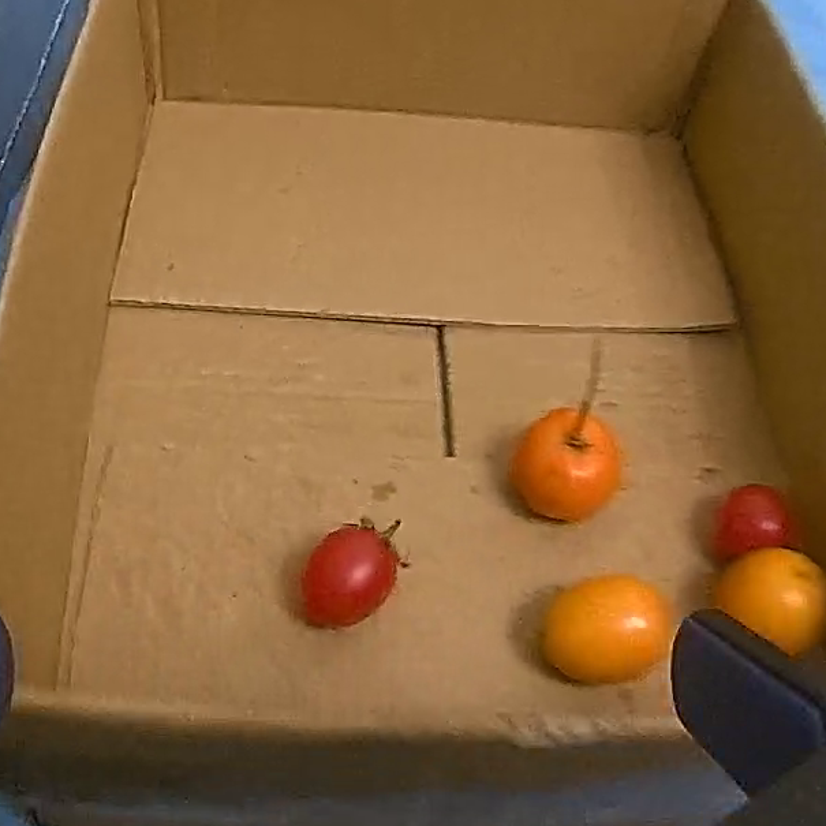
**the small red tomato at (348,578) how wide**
3.1 cm

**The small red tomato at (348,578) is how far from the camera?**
31.4 cm

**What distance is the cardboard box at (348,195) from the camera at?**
44.9 cm

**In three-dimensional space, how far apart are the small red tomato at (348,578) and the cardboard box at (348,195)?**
19.7 cm

